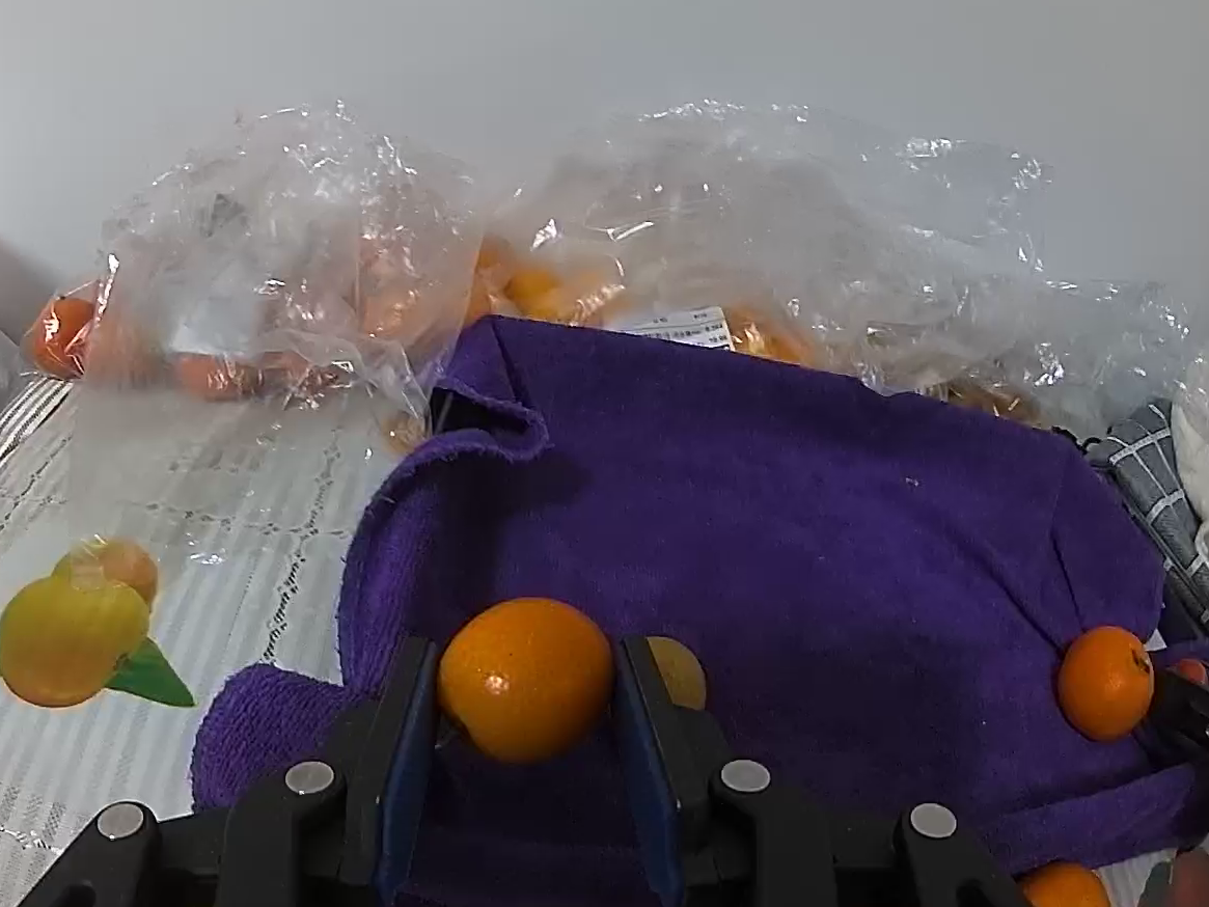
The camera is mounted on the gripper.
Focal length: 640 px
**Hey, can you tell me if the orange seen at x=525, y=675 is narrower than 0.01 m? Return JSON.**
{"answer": false}

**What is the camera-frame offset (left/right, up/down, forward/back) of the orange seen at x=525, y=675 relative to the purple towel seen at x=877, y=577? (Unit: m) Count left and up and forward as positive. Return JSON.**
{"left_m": 0.129, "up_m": 0.000, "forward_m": -0.103}

